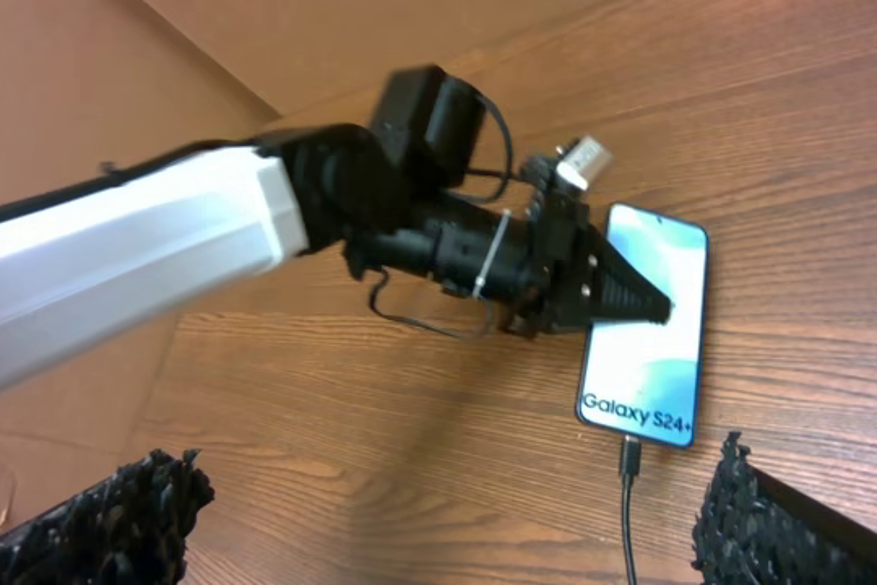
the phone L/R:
right
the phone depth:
14 inches
